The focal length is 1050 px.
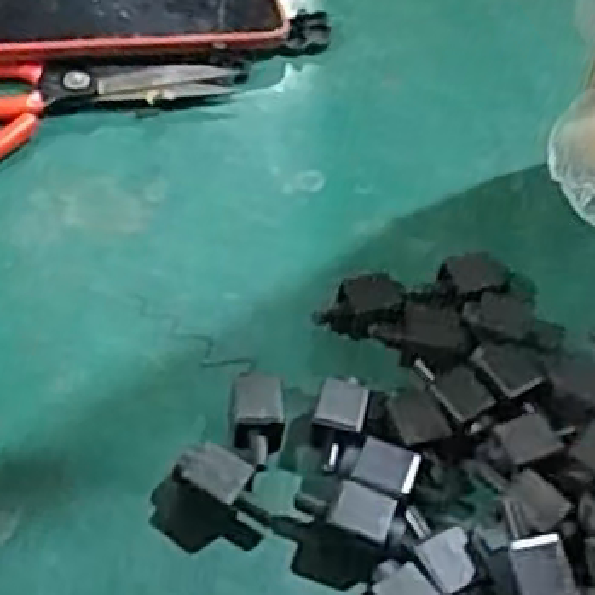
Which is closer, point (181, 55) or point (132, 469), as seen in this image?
point (132, 469)

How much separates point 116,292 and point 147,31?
15.1 centimetres

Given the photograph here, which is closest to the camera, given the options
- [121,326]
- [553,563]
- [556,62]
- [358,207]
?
[553,563]

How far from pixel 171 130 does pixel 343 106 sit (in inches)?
3.33

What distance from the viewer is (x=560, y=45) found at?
52.5 cm

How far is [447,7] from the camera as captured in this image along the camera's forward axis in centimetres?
55.2

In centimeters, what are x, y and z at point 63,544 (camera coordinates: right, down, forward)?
(-7.8, 8.2, 36.1)

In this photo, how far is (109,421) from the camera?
1.278 ft

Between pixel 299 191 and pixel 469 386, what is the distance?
0.122 metres

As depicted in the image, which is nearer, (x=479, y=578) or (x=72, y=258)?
(x=479, y=578)

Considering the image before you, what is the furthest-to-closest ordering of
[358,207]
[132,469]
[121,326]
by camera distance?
[358,207] > [121,326] > [132,469]

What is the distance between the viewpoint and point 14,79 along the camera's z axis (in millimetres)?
485

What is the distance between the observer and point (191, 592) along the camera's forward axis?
1.173ft

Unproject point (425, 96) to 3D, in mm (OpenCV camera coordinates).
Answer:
(62, -98, 510)

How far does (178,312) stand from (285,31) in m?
0.173

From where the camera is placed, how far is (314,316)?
0.416 m

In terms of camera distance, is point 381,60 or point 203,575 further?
point 381,60

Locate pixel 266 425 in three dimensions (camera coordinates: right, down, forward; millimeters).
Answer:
(-11, 44, 376)

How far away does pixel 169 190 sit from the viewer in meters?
0.463

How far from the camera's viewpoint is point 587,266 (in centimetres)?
44.1

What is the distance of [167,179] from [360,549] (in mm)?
188

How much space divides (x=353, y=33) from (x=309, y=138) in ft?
0.270

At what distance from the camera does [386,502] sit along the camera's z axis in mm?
360
